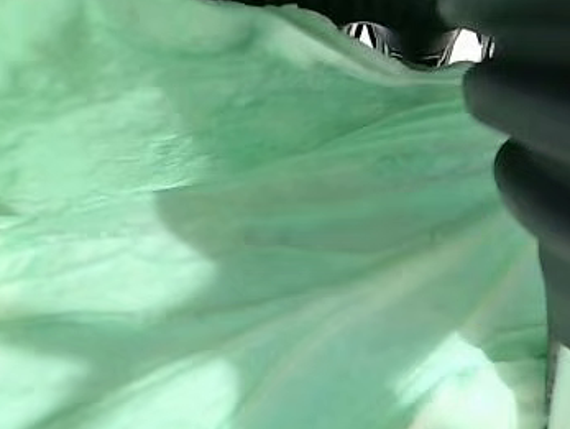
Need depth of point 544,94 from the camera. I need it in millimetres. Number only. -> 55
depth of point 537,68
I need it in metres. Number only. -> 0.055
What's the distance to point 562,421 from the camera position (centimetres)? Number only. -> 7.2
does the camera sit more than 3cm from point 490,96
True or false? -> true
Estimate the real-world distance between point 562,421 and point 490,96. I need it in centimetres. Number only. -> 5.1
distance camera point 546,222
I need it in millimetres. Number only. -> 59
